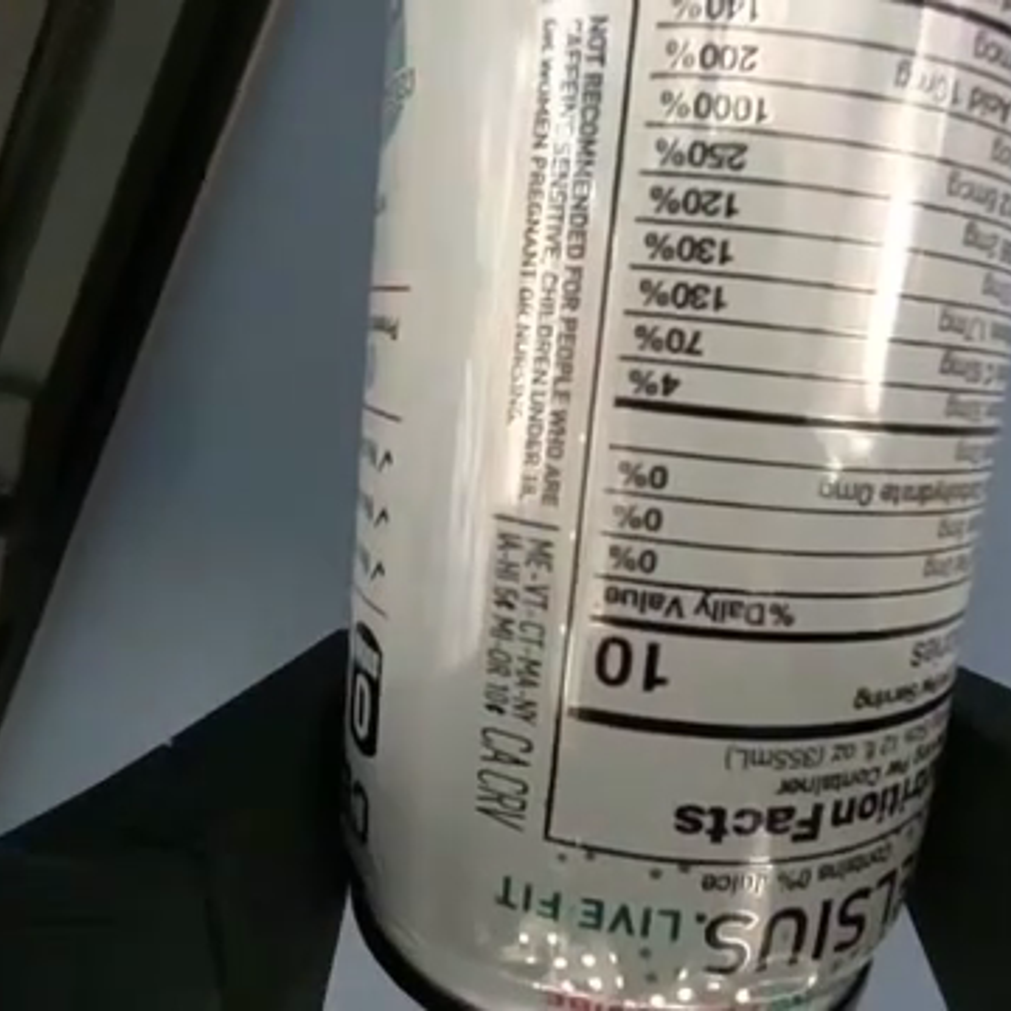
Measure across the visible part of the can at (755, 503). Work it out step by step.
True size ≈ 5.1 cm
Edge pixels: (361, 476), (977, 519)
Size in pixels = sqrt((977 - 361)^2 + (519 - 476)^2) = 617 px
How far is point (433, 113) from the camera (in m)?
0.07
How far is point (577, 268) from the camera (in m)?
0.06
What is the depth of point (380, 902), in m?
0.08
